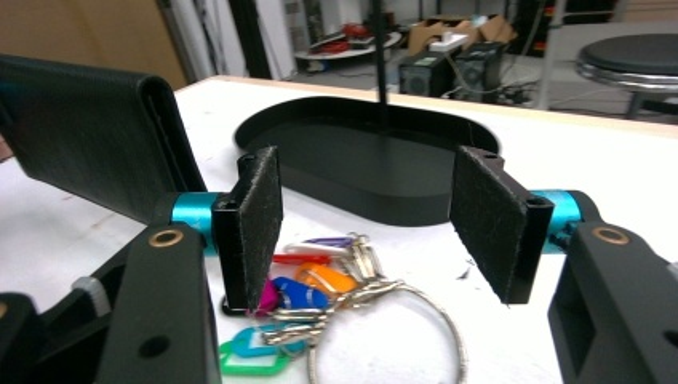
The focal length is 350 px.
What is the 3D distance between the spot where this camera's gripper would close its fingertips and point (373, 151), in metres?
0.277

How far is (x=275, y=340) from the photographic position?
199mm

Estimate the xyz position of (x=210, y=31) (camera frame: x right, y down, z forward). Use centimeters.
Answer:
(-48.6, -60.6, 130.7)

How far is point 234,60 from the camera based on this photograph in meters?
1.664

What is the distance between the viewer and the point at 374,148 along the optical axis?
387 millimetres

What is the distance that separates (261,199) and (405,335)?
14.7 cm

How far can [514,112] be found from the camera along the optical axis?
439mm

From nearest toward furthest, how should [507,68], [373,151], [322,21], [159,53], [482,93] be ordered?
1. [373,151]
2. [482,93]
3. [159,53]
4. [507,68]
5. [322,21]

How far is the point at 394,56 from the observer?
3103mm

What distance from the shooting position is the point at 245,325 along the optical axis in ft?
0.724

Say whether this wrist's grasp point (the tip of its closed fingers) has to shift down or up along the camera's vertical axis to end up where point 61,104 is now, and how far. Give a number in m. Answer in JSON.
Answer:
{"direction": "up", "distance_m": 0.058}

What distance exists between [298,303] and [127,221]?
0.730ft

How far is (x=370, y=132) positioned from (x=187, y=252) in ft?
1.206

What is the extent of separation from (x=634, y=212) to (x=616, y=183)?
37 mm

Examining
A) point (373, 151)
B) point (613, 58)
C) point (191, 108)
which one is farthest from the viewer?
point (613, 58)

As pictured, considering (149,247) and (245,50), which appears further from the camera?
(245,50)

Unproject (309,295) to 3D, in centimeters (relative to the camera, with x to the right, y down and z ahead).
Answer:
(-1.9, 6.5, 21.9)

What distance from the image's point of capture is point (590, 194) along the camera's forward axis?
10.94 inches

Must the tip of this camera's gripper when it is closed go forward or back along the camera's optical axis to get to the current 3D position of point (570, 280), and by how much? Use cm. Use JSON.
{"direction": "back", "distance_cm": 4.0}

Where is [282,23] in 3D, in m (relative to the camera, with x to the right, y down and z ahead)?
(-0.398, -1.184, 2.436)

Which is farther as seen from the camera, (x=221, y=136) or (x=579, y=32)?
(x=579, y=32)

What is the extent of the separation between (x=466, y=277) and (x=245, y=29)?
4.735 feet

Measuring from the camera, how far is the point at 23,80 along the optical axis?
21.4 centimetres

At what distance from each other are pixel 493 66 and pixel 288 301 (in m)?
1.802

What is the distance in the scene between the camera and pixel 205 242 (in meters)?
0.081

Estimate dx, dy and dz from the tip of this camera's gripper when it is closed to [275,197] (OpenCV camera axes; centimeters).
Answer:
(-2.9, -0.5, 0.1)
